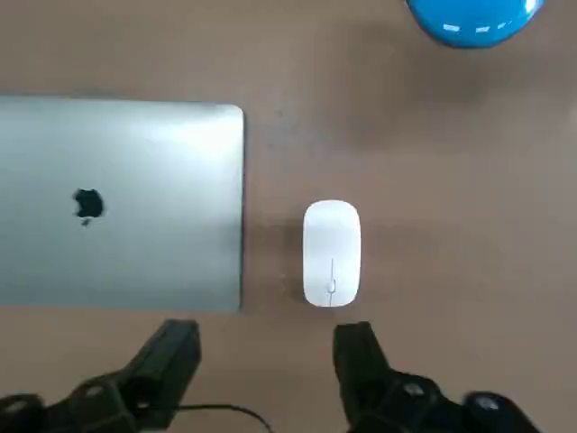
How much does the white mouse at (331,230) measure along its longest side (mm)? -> 110
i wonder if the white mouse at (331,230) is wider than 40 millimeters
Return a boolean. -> true
